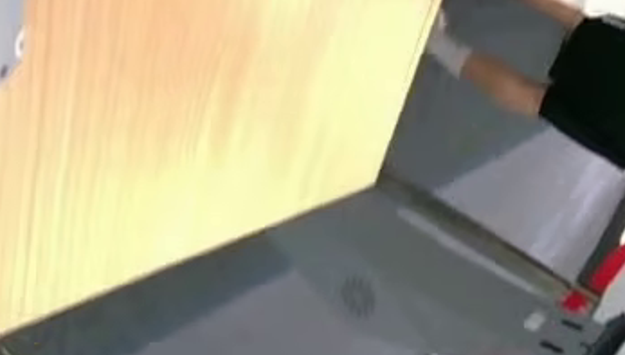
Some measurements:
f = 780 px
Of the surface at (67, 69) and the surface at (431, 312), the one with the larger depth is the surface at (431, 312).
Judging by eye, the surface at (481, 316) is 141.9 cm from the camera.
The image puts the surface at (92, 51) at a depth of 45.9 cm.
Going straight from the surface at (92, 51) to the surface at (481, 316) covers 110.4 cm.
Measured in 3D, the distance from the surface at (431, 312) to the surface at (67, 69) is 110.4 cm.
